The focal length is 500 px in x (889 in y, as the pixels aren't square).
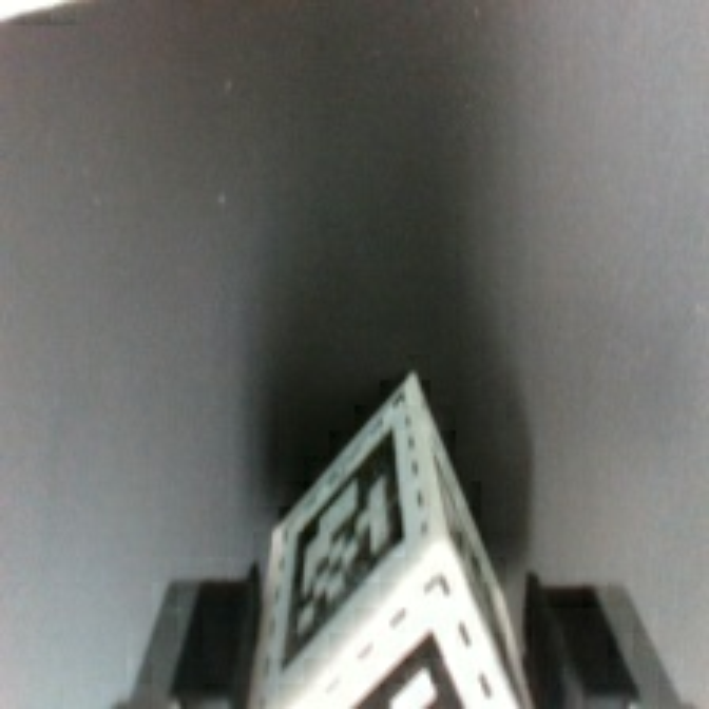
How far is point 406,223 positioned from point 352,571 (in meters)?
0.035

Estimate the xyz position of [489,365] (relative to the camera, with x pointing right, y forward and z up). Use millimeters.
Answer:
(23, 88, -2)

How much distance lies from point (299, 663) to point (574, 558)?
0.188ft

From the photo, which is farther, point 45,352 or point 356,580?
point 45,352

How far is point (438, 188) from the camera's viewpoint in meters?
0.083

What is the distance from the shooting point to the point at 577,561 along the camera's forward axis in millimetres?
95

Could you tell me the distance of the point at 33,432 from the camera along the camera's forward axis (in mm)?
90

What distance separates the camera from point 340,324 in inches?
3.40

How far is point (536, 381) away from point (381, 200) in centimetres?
3.3

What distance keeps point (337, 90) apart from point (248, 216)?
0.74 inches

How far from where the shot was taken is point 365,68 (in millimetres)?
79

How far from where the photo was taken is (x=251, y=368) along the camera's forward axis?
0.288 feet

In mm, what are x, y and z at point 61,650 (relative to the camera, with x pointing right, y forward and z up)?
(-58, 97, -33)

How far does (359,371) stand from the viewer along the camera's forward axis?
0.289 feet

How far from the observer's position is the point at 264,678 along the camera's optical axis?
0.067 metres

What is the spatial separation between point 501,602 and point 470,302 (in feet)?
0.092

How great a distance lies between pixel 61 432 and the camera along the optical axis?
3.53 inches

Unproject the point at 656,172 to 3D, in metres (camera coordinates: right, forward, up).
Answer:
(0.049, 0.082, 0.016)

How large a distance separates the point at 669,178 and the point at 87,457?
0.104m
